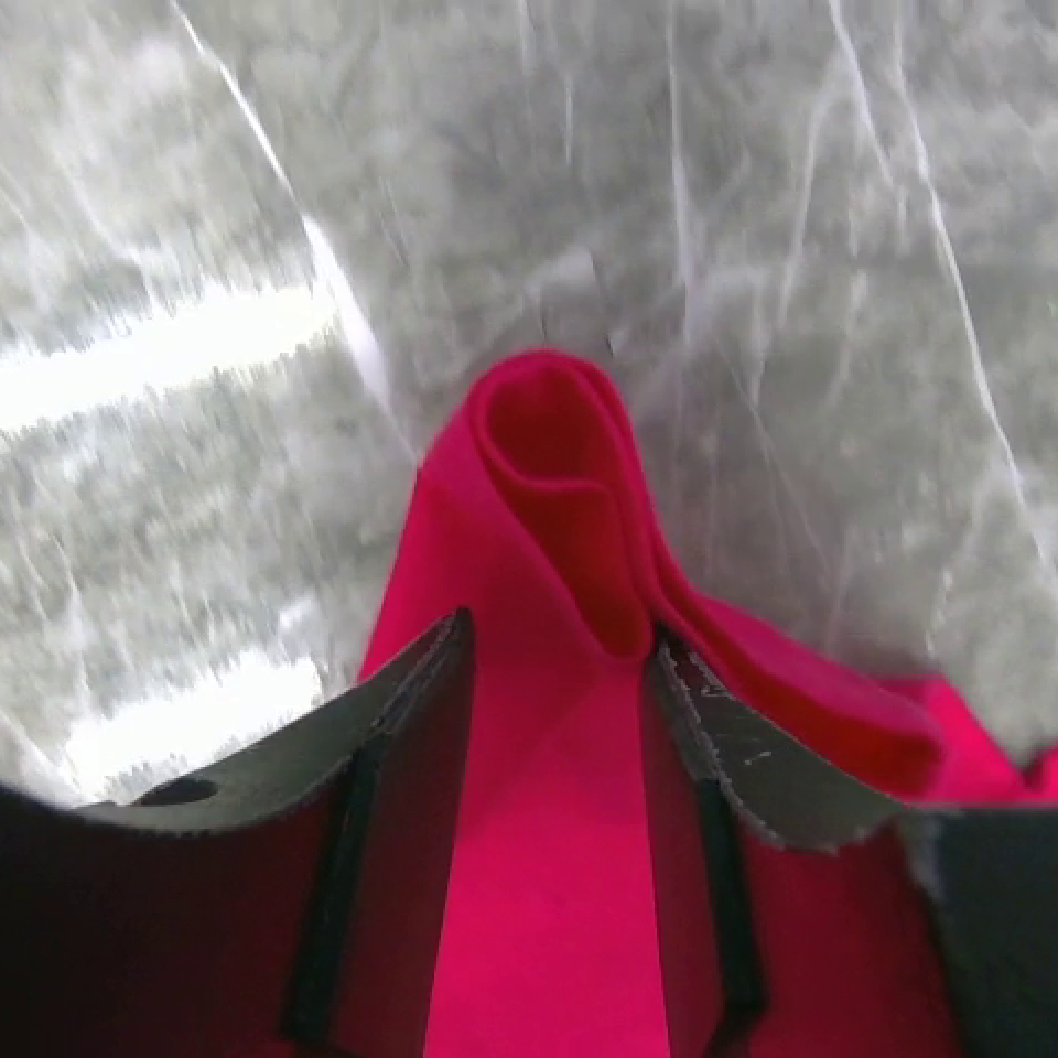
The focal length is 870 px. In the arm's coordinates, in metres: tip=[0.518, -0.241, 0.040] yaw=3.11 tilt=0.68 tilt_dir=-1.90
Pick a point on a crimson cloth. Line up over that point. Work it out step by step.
Crimson cloth: pixel (532, 530)
Spot straight below the gripper: (544, 615)
Offset right in the picture ≈ -0.003 m
Offset up in the picture ≈ 0.017 m
Picture right, in the arm's axes = (cos(yaw), sin(yaw)) = (cos(3.11), sin(3.11)) = (-1.000, 0.032)
Picture up, in the arm's axes = (-sin(yaw), cos(yaw)) = (-0.032, -1.000)
Move = offset right × picture right + offset up × picture up = -0.003 × (-1.000, 0.032) + 0.017 × (-0.032, -1.000) = (0.002, -0.017) m
Target = tip + move = (0.518, -0.241) + (0.002, -0.017) = (0.520, -0.258) m
Distance to move = √(0.002² + (-0.017)²) = 0.017 m
Lined up before moving (within 0.02 m)? 0.017 < 0.02, so yes
